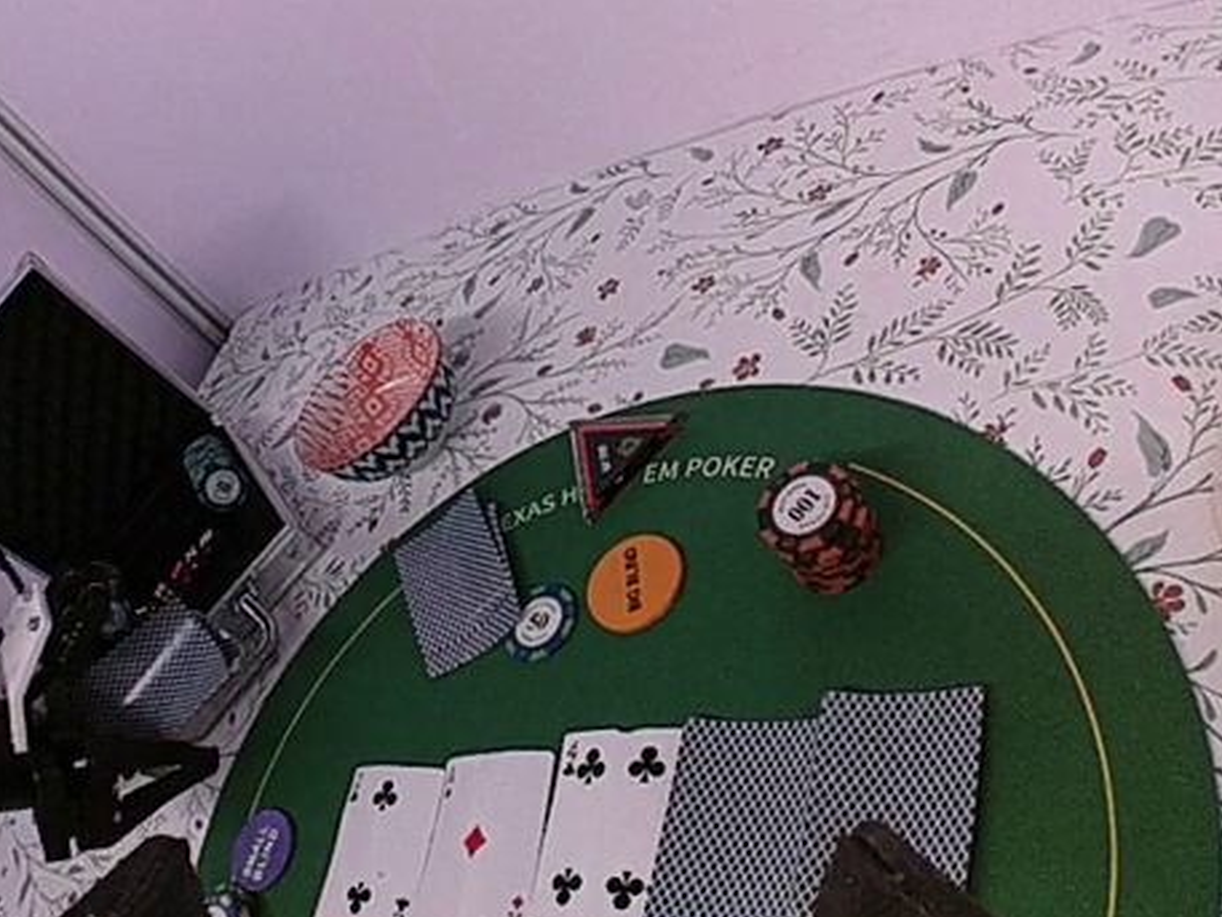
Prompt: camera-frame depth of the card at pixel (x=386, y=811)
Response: Measured from the camera, the card at pixel (x=386, y=811) is 0.402 m away.

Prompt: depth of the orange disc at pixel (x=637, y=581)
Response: Measured from the camera, the orange disc at pixel (x=637, y=581) is 0.404 m away.

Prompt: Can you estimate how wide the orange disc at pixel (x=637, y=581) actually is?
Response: The real width of the orange disc at pixel (x=637, y=581) is roughly 0.048 m.

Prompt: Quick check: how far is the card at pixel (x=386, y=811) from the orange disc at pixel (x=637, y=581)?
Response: As the crow flies, the card at pixel (x=386, y=811) to the orange disc at pixel (x=637, y=581) is 0.161 m.

